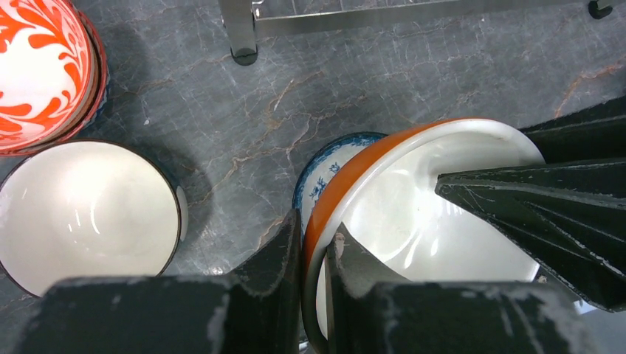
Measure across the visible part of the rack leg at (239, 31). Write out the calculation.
Physical size ~ 2.0 cm
Endpoints: (226, 33), (254, 29)
Size in pixels = sqrt((254 - 226)**2 + (33 - 29)**2) = 28 px
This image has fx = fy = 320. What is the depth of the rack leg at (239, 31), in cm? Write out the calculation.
Depth = focal length * physical size / size in pixels = 320 * 2.0 / 28 = 22.9 cm
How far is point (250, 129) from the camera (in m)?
0.284
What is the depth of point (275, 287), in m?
0.063
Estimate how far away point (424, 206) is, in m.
0.163
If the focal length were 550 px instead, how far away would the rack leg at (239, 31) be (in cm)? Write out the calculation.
Depth = focal length * physical size / size in pixels = 550 * 2.0 / 28 = 39.3 cm
